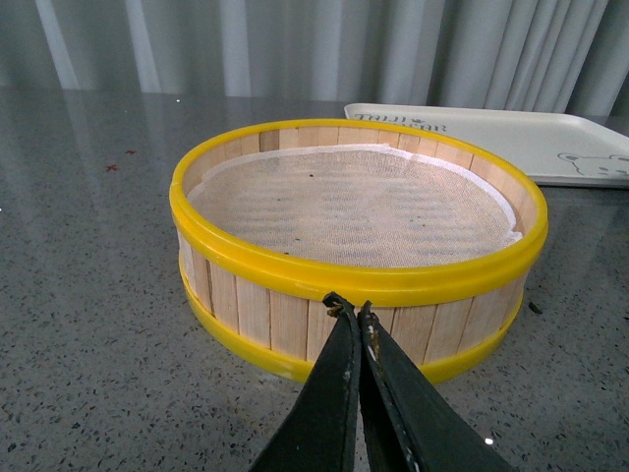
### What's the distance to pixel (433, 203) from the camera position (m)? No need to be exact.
0.30 metres or so.

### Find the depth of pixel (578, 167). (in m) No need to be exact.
Looks like 0.47 metres.

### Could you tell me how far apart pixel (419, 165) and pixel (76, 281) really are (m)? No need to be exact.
About 0.27 metres, straight-line.

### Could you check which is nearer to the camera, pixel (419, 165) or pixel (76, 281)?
Pixel (76, 281) is the nearer one.

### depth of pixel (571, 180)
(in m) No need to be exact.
The camera is 0.41 metres from pixel (571, 180).

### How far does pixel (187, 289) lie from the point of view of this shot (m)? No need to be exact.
Approximately 0.22 metres.

